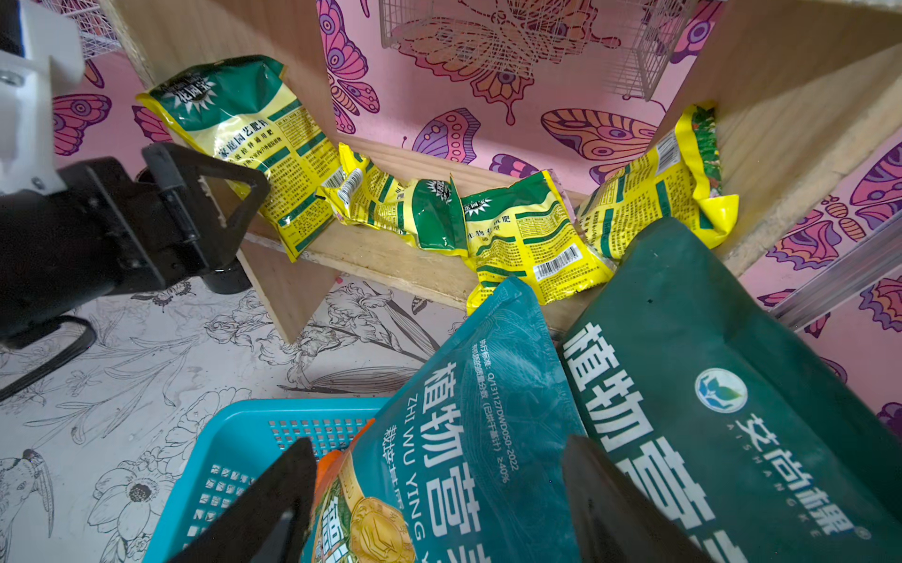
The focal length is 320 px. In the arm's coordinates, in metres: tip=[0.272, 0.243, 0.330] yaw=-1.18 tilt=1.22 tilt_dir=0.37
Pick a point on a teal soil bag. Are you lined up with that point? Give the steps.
Teal soil bag: pixel (443, 487)
Where the gripper would land if lowered straight down: (432, 521)
Offset right in the image ≈ 0.006 m
Offset up in the image ≈ 0.015 m
Image right, in the arm's axes = (cos(yaw), sin(yaw)) = (cos(-1.18), sin(-1.18)) = (0.381, -0.925)
Image up, in the arm's axes = (-sin(yaw), cos(yaw)) = (0.925, 0.381)
Move = offset right × image right + offset up × image up = 0.006 × (0.381, -0.925) + 0.015 × (0.925, 0.381) = (0.016, 0.000) m
Goal = tip + move = (0.272, 0.243) + (0.016, 0.000) = (0.288, 0.243) m
Length of the move = √(0.016² + 0.000²) = 0.016 m
Lined up (within 0.02 m)? 0.016 < 0.02, so yes
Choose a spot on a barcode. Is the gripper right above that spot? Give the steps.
Barcode: pixel (571, 254)
Where the gripper would land if lowered straight down: (432, 521)
Offset right in the image ≈ 0.102 m
Offset up in the image ≈ 0.154 m
Image right, in the arm's axes = (cos(yaw), sin(yaw)) = (cos(-1.18), sin(-1.18)) = (0.381, -0.925)
Image up, in the arm's axes = (-sin(yaw), cos(yaw)) = (0.925, 0.381)
Move = offset right × image right + offset up × image up = 0.102 × (0.381, -0.925) + 0.154 × (0.925, 0.381) = (0.181, -0.036) m
Goal = tip + move = (0.272, 0.243) + (0.181, -0.036) = (0.453, 0.207) m
Length of the move = √(0.181² + (-0.036)²) = 0.185 m
Lined up (within 0.02 m)? 0.185 ≥ 0.02, so no
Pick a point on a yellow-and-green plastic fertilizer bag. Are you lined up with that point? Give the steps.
Yellow-and-green plastic fertilizer bag: pixel (229, 106)
Where the gripper would land if lowered straight down: (432, 521)
Offset right in the image ≈ -0.161 m
Offset up in the image ≈ 0.218 m
Image right, in the arm's axes = (cos(yaw), sin(yaw)) = (cos(-1.18), sin(-1.18)) = (0.381, -0.925)
Image up, in the arm's axes = (-sin(yaw), cos(yaw)) = (0.925, 0.381)
Move = offset right × image right + offset up × image up = -0.161 × (0.381, -0.925) + 0.218 × (0.925, 0.381) = (0.140, 0.232) m
Goal = tip + move = (0.272, 0.243) + (0.140, 0.232) = (0.412, 0.475) m
Length of the move = √(0.140² + 0.232²) = 0.271 m
Lined up (within 0.02 m)? 0.271 ≥ 0.02, so no
